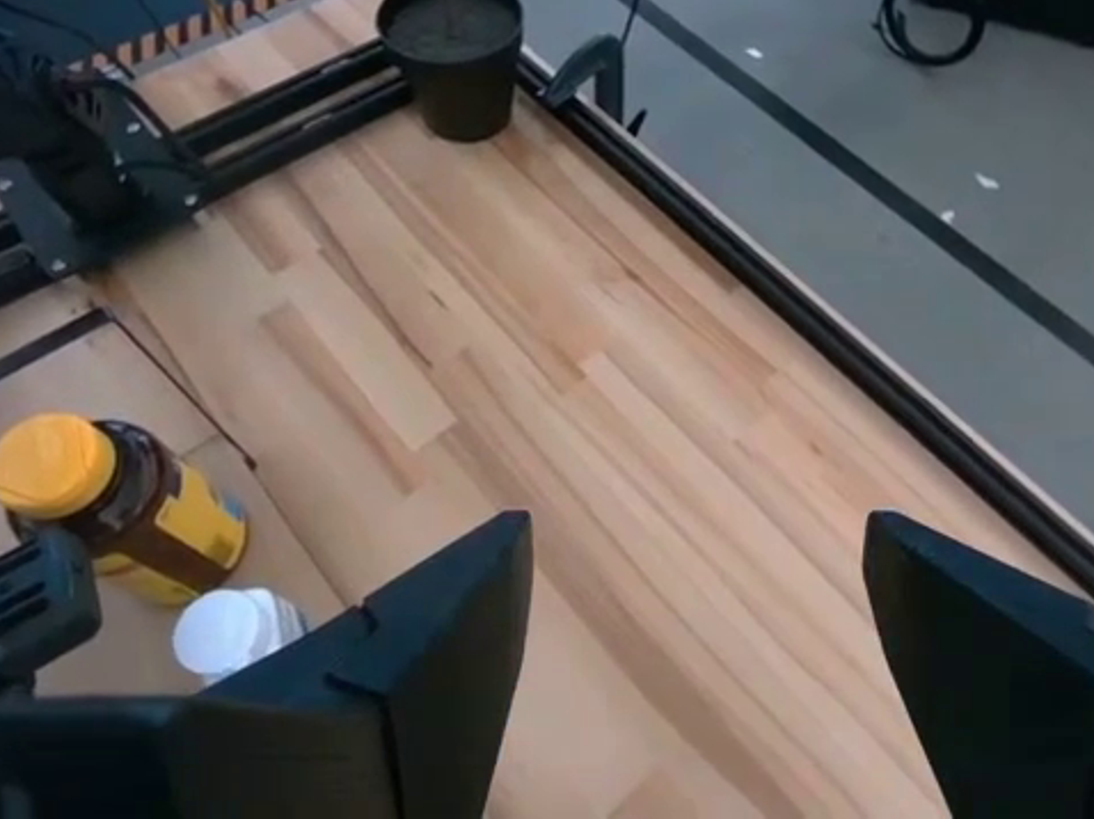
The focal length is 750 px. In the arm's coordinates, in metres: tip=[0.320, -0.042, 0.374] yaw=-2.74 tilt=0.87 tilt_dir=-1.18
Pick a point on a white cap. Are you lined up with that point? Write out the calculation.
White cap: pixel (223, 627)
Going straight down, the gripper lands at: (650, 758)
Error right in the image ≈ -0.206 m
Error up in the image ≈ 0.046 m
Image right, in the arm's axes = (cos(yaw), sin(yaw)) = (cos(-2.74), sin(-2.74)) = (-0.920, -0.391)
Image up, in the arm's axes = (-sin(yaw), cos(yaw)) = (0.391, -0.920)
Move = error right × image right + error up × image up = -0.206 × (-0.920, -0.391) + 0.046 × (0.391, -0.920) = (0.208, 0.038) m
Target = tip + move = (0.320, -0.042) + (0.208, 0.038) = (0.528, -0.004) m
Length of the move = √(0.208² + 0.038²) = 0.211 m
Lined up (within 0.02 m)? 0.211 ≥ 0.02, so no
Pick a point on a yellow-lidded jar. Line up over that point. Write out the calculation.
Yellow-lidded jar: pixel (85, 476)
Going straight down, the gripper lands at: (650, 758)
Error right in the image ≈ -0.258 m
Error up in the image ≈ 0.101 m
Image right, in the arm's axes = (cos(yaw), sin(yaw)) = (cos(-2.74), sin(-2.74)) = (-0.920, -0.391)
Image up, in the arm's axes = (-sin(yaw), cos(yaw)) = (0.391, -0.920)
Move = error right × image right + error up × image up = -0.258 × (-0.920, -0.391) + 0.101 × (0.391, -0.920) = (0.277, 0.008) m
Target = tip + move = (0.320, -0.042) + (0.277, 0.008) = (0.597, -0.034) m
Length of the move = √(0.277² + 0.008²) = 0.277 m
Lined up before moving (within 0.02 m)? 0.277 ≥ 0.02, so no
